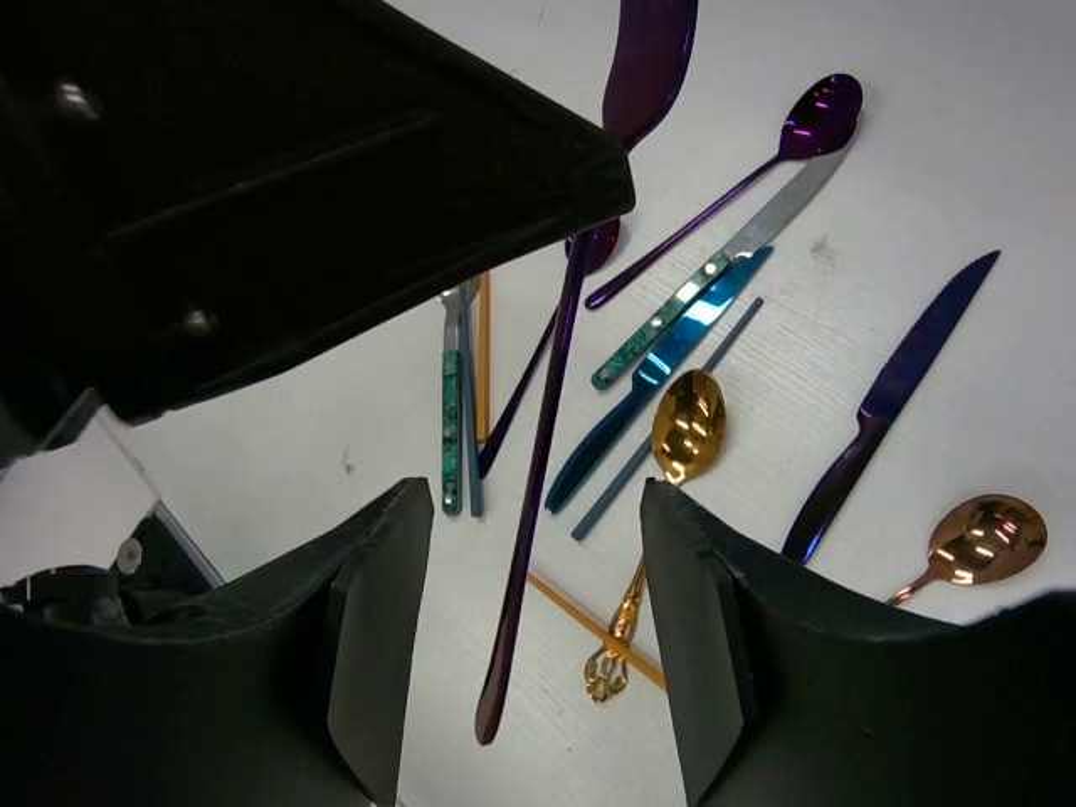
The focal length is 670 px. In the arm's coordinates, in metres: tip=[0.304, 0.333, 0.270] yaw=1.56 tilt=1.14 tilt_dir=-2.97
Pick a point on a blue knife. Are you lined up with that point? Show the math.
Blue knife: pixel (685, 335)
Going straight down, the gripper lands at: (705, 540)
Offset right in the picture ≈ -0.003 m
Offset up in the picture ≈ 0.125 m
Picture right, in the arm's axes = (cos(yaw), sin(yaw)) = (cos(1.56), sin(1.56)) = (0.011, 1.000)
Picture up, in the arm's axes = (-sin(yaw), cos(yaw)) = (-1.000, 0.011)
Move = offset right × picture right + offset up × picture up = -0.003 × (0.011, 1.000) + 0.125 × (-1.000, 0.011) = (-0.125, -0.002) m
Target = tip + move = (0.304, 0.333) + (-0.125, -0.002) = (0.179, 0.331) m
Length of the move = √((-0.125)² + (-0.002)²) = 0.125 m
Lined up (within 0.02 m)? 0.125 ≥ 0.02, so no
